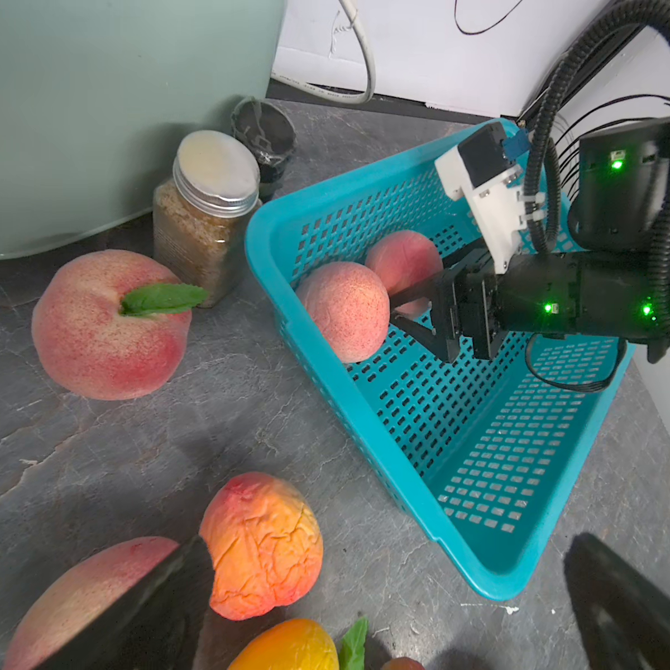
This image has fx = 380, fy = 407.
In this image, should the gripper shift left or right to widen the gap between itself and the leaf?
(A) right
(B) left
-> A
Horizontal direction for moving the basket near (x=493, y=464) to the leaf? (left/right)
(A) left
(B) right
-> A
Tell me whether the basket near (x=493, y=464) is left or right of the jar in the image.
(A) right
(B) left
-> A
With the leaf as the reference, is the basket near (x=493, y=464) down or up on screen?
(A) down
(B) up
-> A
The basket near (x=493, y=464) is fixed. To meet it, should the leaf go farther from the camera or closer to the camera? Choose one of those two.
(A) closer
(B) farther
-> B
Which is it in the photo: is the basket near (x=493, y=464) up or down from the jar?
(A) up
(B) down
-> B
